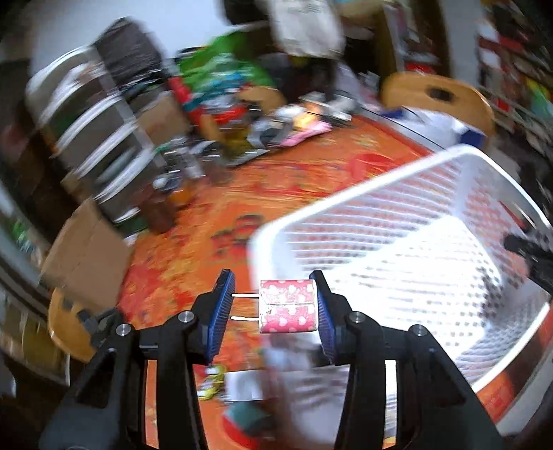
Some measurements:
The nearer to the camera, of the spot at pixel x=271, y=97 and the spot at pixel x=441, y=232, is the spot at pixel x=441, y=232.
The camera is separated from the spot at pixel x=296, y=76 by 38 inches.
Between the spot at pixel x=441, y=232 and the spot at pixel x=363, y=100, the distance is 28 inches.
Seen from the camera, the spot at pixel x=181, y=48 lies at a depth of 34 inches.
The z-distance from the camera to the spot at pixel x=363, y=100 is 28 inches.
